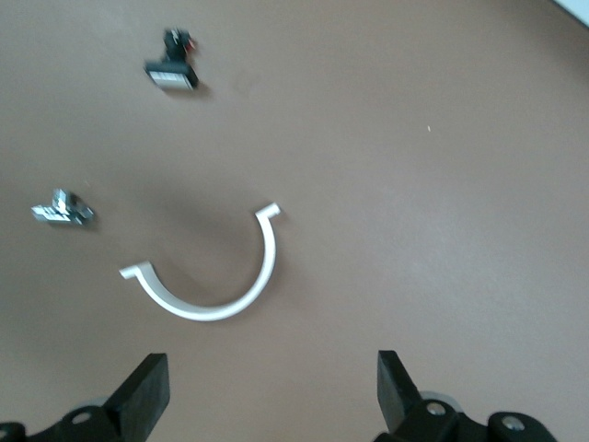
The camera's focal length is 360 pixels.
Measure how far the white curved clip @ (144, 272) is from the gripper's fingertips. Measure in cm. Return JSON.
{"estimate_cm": 29.5}

